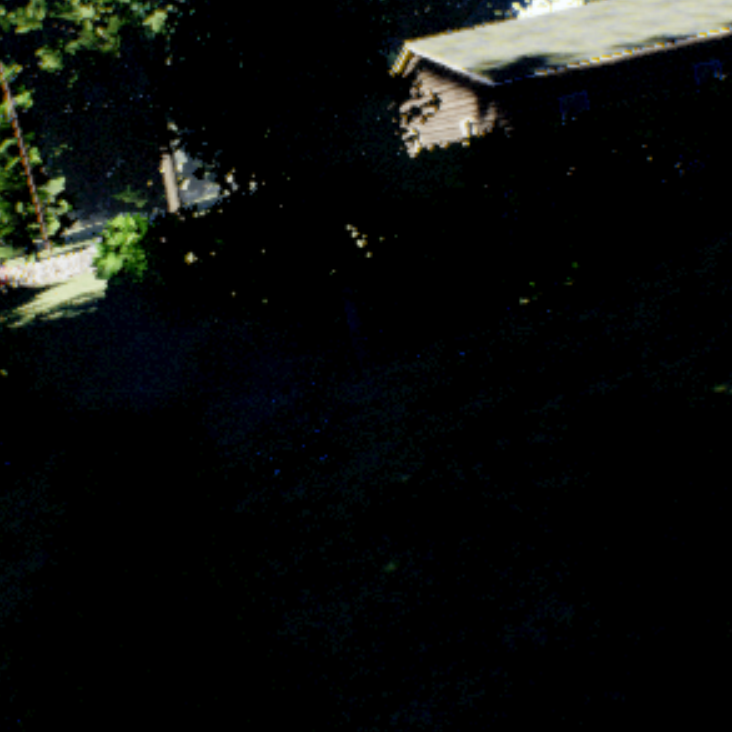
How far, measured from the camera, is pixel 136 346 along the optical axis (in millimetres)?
11209

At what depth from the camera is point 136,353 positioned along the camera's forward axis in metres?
10.3

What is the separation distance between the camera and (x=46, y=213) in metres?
56.4

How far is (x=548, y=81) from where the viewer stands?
25232 mm

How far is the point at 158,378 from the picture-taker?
29.9ft

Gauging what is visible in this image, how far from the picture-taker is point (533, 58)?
81.6ft
